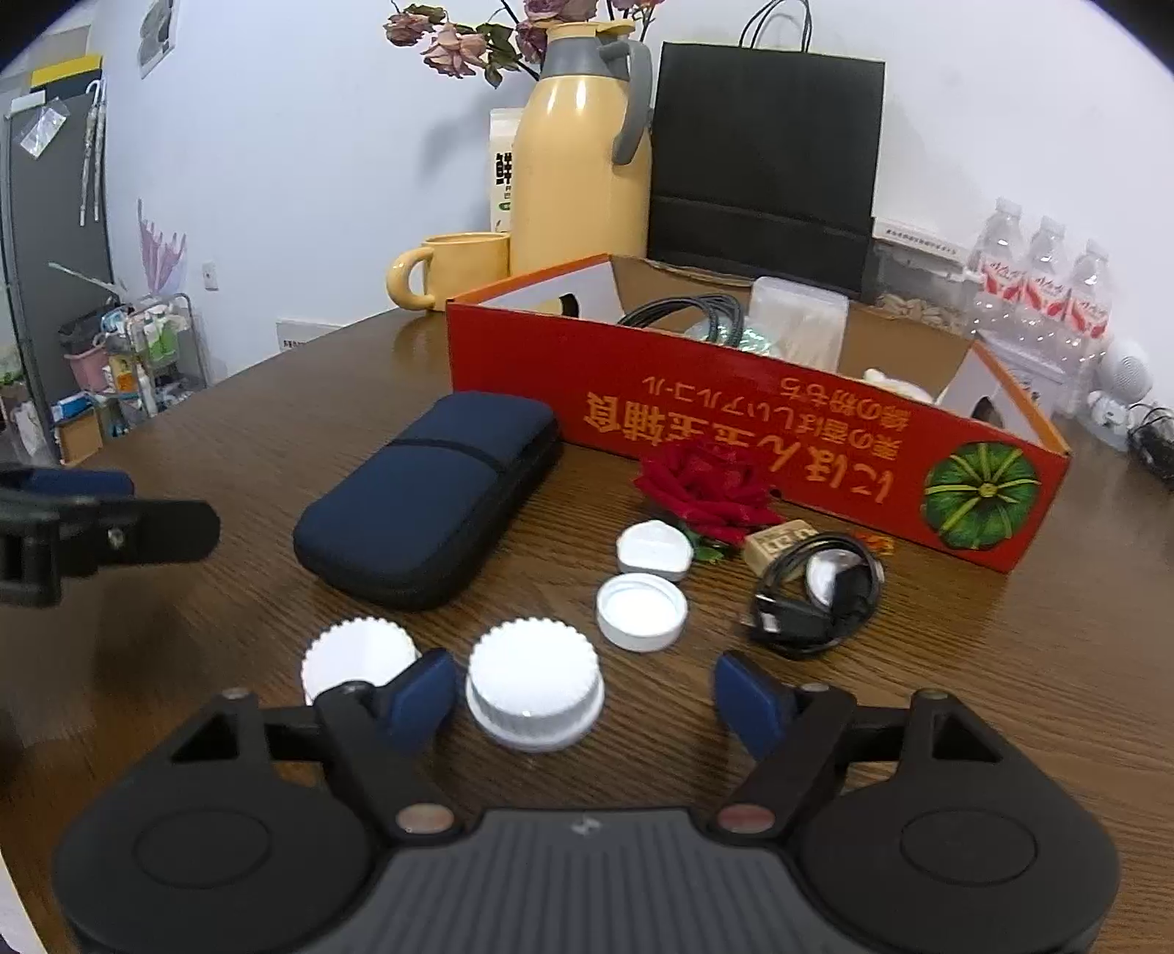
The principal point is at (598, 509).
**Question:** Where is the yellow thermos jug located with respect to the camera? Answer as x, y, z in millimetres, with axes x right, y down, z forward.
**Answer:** (-7, -341, 401)

